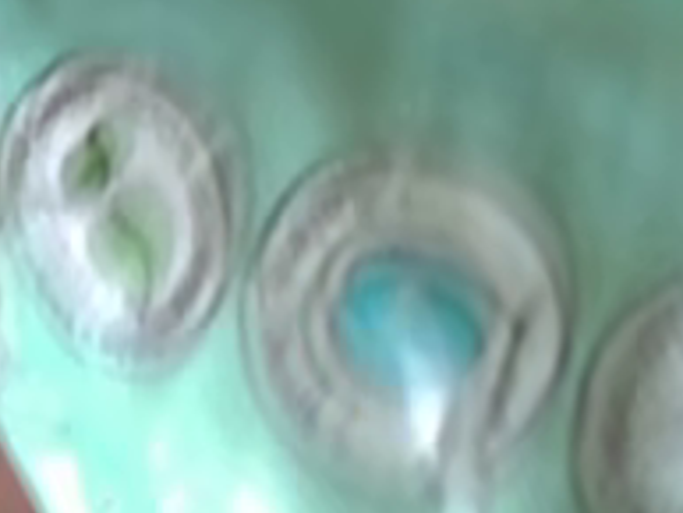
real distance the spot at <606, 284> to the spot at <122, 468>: 40 mm.
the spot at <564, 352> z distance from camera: 79 mm.
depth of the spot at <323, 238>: 83 mm.
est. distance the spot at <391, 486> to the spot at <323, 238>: 18 mm.
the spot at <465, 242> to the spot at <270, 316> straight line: 15 mm.
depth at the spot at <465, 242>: 80 mm.
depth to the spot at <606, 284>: 79 mm.
